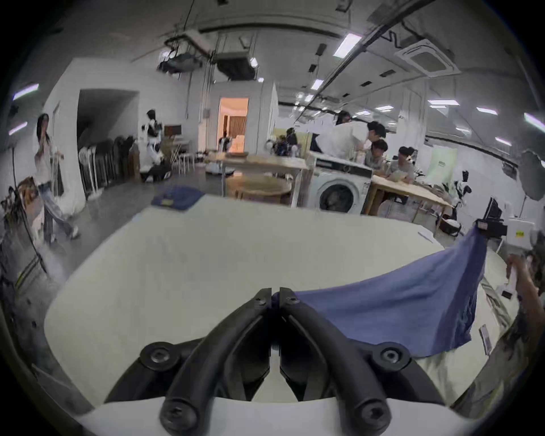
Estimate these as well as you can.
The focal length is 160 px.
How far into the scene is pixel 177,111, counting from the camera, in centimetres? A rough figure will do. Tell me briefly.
The camera sees pixel 177,111 at a depth of 402 cm.
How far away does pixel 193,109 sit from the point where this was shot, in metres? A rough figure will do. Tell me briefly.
Looking through the camera, pixel 193,109 is about 4.27 m away.
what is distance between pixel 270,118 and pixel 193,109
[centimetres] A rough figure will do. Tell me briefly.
Pixel 270,118 and pixel 193,109 are 285 cm apart.
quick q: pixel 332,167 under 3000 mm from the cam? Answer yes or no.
Yes
